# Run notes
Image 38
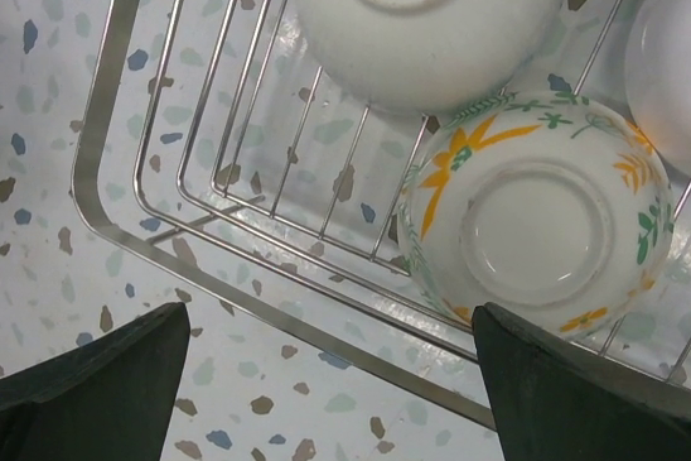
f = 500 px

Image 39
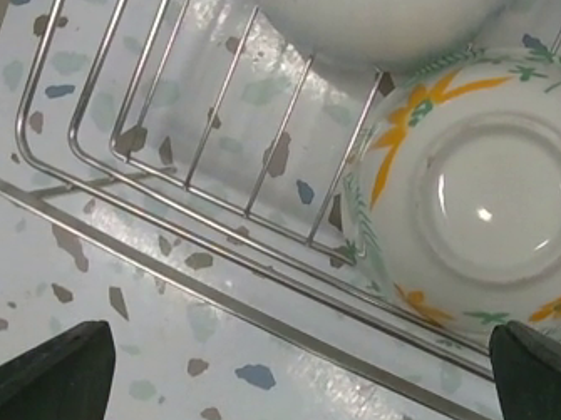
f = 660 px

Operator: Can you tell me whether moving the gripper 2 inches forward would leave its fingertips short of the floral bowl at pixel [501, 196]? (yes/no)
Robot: Yes
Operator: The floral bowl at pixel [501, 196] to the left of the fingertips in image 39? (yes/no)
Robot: No
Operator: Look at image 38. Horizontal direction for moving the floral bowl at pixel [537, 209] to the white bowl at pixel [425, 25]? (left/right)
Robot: Left
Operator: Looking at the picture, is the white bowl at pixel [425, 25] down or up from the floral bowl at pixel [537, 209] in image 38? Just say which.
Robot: Up
